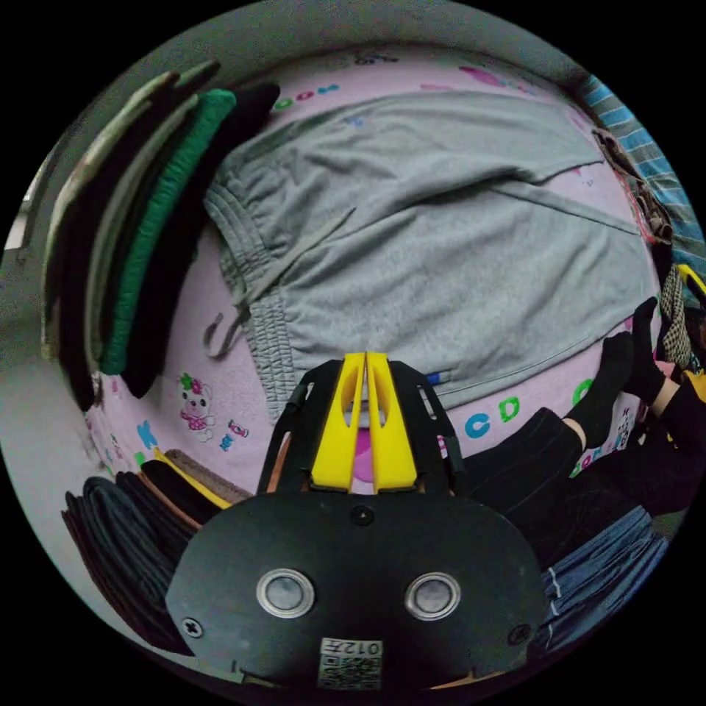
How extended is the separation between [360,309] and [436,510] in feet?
0.707

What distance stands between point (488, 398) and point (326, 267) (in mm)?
269

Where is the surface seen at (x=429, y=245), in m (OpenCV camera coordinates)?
(0.088, -0.134, 0.215)

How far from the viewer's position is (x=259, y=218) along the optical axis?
0.224 meters

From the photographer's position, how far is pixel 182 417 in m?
0.307

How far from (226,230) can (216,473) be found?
420 millimetres

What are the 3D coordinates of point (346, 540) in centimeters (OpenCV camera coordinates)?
(-0.2, 4.6, 4.1)

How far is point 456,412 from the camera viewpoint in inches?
9.97

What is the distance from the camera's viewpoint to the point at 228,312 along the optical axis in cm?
26.2

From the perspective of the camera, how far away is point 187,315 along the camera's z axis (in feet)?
0.892

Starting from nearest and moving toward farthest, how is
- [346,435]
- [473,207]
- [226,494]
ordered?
[346,435]
[473,207]
[226,494]

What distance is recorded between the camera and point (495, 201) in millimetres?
200

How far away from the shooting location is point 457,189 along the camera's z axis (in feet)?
0.664

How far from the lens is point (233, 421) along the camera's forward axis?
0.289 m

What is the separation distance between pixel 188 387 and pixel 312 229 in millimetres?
325

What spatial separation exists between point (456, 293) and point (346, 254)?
13.8 centimetres

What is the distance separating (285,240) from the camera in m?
0.224

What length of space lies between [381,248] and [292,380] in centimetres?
19.2

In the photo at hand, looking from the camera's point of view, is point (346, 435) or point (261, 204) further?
point (261, 204)

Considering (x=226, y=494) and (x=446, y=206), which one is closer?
(x=446, y=206)

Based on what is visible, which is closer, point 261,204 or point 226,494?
point 261,204

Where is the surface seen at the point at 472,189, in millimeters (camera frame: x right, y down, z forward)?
(161, -234, 200)

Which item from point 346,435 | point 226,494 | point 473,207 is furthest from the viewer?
point 226,494
